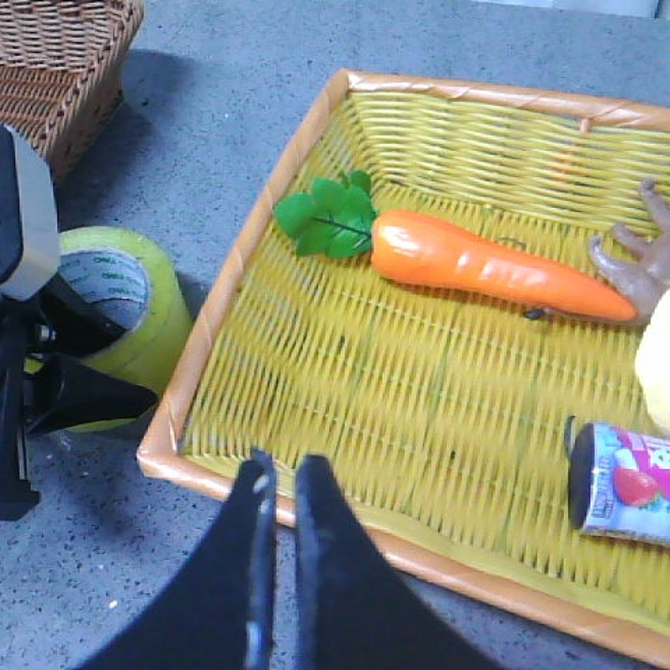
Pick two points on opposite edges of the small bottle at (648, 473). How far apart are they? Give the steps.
Real size ≈ 4.3 cm
Endpoints: (636, 538), (656, 437)
Apparent size = √((656 − 636)² + (538 − 437)²) = 103 px
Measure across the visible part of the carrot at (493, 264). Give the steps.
Real size ≈ 12.5 cm
Endpoints: (371, 240), (611, 288)
Apparent size = √((611 − 371)² + (288 − 240)²) = 245 px
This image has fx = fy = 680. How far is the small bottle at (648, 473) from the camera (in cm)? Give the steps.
Distance from the camera = focal length × real size ÷ apparent size = 680 × 4.3 ÷ 103 = 28.4 cm
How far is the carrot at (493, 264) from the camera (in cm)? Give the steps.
Distance from the camera = focal length × real size ÷ apparent size = 680 × 12.5 ÷ 245 = 34.7 cm
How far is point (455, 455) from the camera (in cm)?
33.8
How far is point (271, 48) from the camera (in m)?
0.57
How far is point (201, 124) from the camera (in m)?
0.52
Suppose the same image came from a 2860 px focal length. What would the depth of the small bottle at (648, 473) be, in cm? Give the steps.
Distance from the camera = focal length × real size ÷ apparent size = 2860 × 4.3 ÷ 103 = 119.4 cm
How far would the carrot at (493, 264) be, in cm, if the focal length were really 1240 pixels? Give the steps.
Distance from the camera = focal length × real size ÷ apparent size = 1240 × 12.5 ÷ 245 = 63.3 cm
